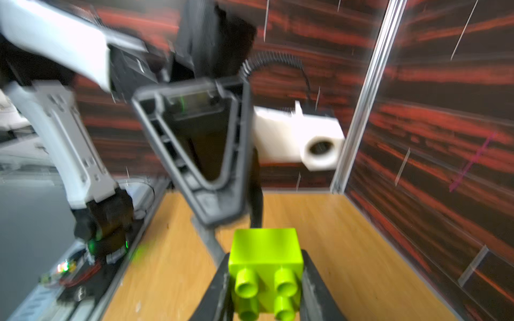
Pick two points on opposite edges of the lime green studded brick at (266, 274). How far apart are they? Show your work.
True size: about 3.1 cm
Opposite edges: (230, 274), (301, 274)
Apparent size = 301 - 230 = 71 px
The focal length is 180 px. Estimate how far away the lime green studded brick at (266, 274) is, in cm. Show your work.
Depth = focal length * true size / apparent size = 180 * 3.1 / 71 = 7.9 cm
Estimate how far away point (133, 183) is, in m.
0.666
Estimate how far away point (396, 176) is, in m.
0.575
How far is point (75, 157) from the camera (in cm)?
30.5
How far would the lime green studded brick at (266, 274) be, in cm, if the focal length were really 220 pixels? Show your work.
Depth = focal length * true size / apparent size = 220 * 3.1 / 71 = 9.6 cm
